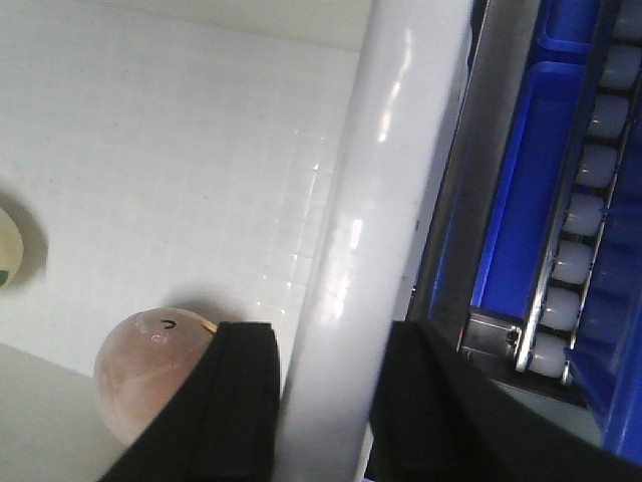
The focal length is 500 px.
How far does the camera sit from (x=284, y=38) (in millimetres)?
310

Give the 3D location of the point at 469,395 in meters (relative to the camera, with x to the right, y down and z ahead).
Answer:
(0.025, 0.028, 0.082)

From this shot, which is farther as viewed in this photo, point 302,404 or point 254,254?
point 254,254

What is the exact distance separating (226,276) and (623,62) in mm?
326

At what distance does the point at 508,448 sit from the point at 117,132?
13.27 inches

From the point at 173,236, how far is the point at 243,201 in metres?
0.056

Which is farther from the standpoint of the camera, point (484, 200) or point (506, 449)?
point (484, 200)

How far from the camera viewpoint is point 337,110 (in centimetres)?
30.8

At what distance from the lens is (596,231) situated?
0.374 metres

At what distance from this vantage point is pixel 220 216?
32.9 centimetres

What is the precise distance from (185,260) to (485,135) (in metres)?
0.233

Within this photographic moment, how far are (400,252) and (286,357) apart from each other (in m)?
0.242

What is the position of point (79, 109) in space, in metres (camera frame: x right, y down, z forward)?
(-0.170, -0.083, 0.351)

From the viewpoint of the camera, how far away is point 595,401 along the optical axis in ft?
0.943

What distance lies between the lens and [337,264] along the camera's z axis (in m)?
0.083

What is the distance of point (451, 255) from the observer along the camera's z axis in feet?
1.230

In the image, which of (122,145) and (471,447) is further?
(122,145)

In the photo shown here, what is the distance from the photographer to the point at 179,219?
1.102 ft

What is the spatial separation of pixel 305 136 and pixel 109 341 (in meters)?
0.166

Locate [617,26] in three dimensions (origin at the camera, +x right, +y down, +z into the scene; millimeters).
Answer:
(221, -149, 370)

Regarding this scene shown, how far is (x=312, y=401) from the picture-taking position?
84 millimetres
